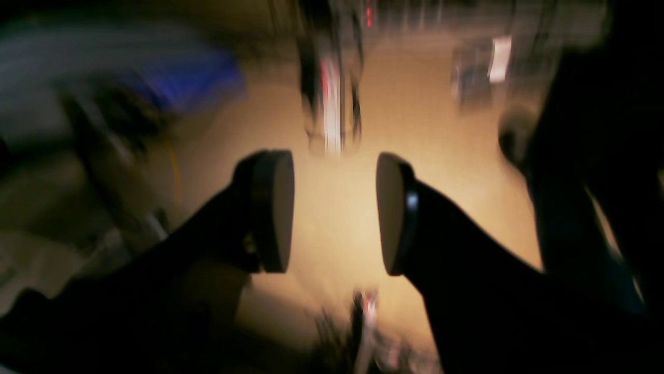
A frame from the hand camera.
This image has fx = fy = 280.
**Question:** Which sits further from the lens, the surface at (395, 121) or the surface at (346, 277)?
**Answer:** The surface at (346, 277)

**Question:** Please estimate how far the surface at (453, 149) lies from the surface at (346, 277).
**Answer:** 29 in

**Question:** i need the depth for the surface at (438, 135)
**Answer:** 35 in

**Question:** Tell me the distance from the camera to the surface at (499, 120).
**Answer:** 32 in

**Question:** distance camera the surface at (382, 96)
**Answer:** 35 in

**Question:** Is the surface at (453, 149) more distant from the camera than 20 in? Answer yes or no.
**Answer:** Yes

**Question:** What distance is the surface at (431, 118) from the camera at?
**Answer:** 35 in

